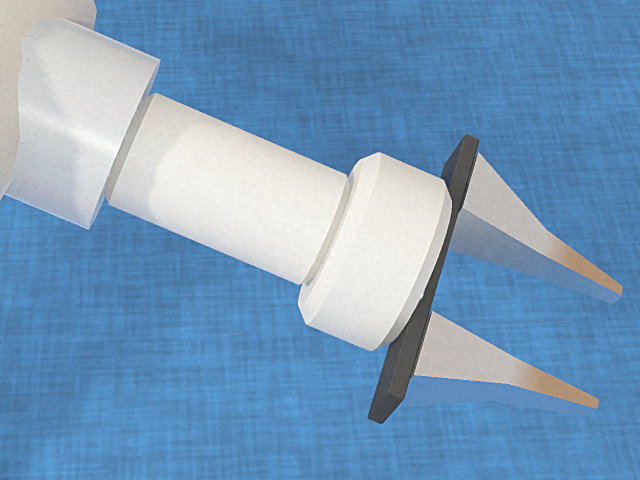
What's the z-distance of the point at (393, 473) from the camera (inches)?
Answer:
35.5 inches
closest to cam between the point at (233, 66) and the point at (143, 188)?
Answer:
the point at (143, 188)
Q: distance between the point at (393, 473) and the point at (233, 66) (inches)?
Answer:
15.4 inches
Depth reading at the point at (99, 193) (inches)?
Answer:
20.5 inches
